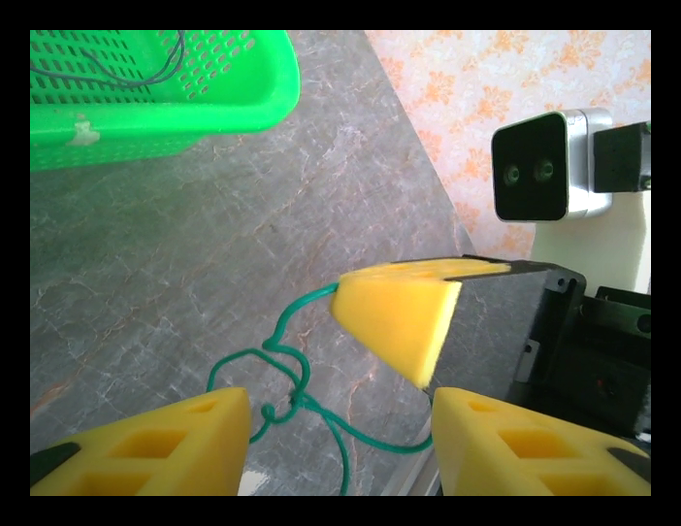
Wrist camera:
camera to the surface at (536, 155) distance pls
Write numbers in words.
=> Fifteen centimetres.
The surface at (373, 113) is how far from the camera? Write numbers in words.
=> Fifty-one centimetres.
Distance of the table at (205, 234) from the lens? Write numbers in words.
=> Twenty-seven centimetres.
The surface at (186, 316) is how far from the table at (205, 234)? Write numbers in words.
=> Six centimetres.
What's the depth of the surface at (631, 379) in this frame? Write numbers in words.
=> Eleven centimetres.
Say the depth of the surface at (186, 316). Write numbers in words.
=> Twenty-four centimetres.
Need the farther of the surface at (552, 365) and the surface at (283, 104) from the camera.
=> The surface at (283, 104).
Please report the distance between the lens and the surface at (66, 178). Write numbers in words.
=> Twenty-two centimetres.
